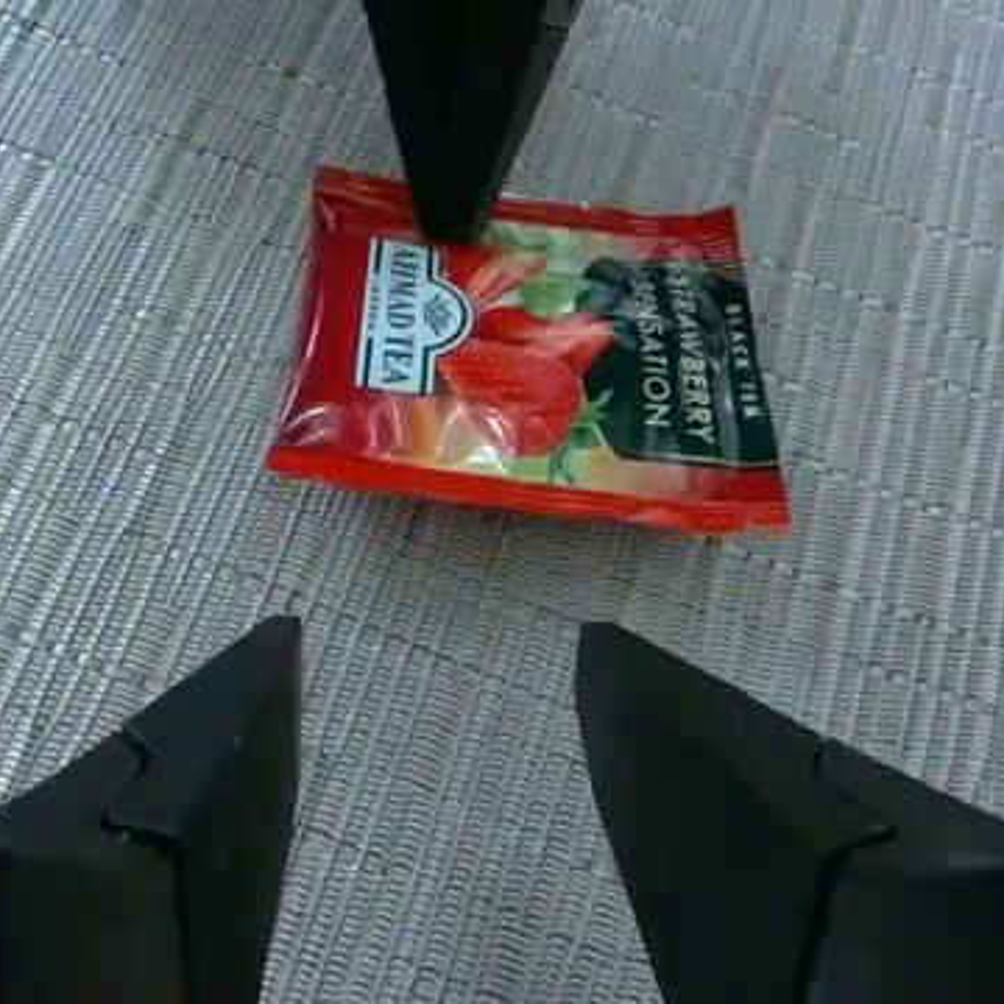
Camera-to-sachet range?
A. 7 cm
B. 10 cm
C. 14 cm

C

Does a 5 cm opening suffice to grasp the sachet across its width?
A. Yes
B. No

B

